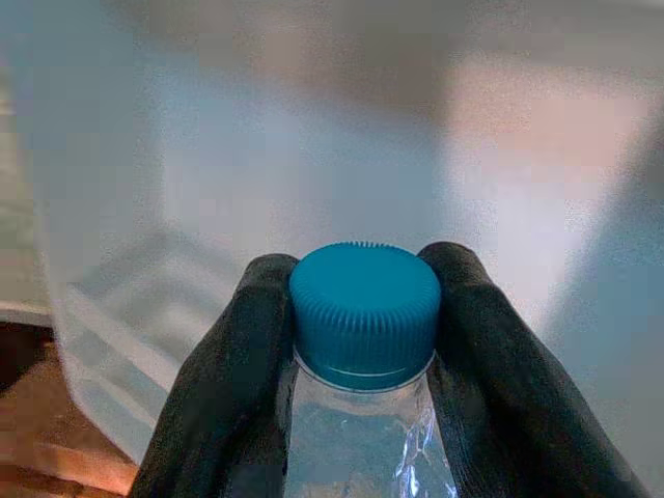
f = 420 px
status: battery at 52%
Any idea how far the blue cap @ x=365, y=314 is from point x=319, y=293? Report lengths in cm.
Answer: 1.0 cm
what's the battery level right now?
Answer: 52%
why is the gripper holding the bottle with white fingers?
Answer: the gripper's fingers are actually black, not white.
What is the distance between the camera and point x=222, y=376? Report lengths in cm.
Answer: 6.1 cm
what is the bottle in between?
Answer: the two black gripper fingers
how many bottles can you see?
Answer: there is one bottle.
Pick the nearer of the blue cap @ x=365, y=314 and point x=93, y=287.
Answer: The blue cap @ x=365, y=314
